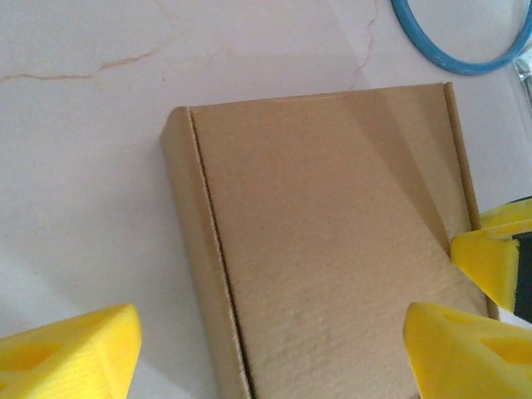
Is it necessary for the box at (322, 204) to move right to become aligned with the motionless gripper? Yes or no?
no

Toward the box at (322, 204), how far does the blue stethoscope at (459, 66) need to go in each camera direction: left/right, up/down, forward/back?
128 mm to the left; 106 mm down; 113 mm back

